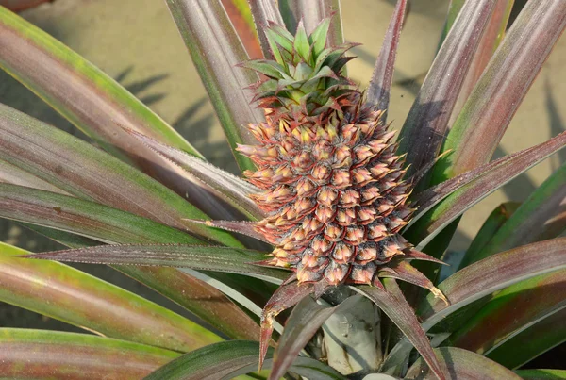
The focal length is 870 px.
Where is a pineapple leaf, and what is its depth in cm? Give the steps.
Pixel: (171, 257)
Opposite edges: (27, 256), (288, 274)
Size in pixels = √((288 - 27)² + (274 - 256)²) = 262 px
Actual size ≈ 15.1 cm
Distance from the camera = focal length × actual size / size in pixels = 870 × 15.1 / 262 = 50.1 cm
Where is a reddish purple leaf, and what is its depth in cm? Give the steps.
Pixel: (208, 176)
Opposite edges: (127, 129), (264, 213)
Size in pixels = √((264 - 127)² + (213 - 129)²) = 161 px
Actual size ≈ 10.9 cm
Distance from the camera = focal length × actual size / size in pixels = 870 × 10.9 / 161 = 58.9 cm
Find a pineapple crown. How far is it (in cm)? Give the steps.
Pixel: (302, 73)
Opposite edges: (243, 62), (353, 83)
Size in pixels = √((353 - 243)² + (83 - 62)²) = 112 px
Actual size ≈ 6.5 cm
Distance from the camera = focal length × actual size / size in pixels = 870 × 6.5 / 112 = 50.5 cm
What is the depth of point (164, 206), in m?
0.632
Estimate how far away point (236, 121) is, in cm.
64.4
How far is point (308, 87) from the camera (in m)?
0.500
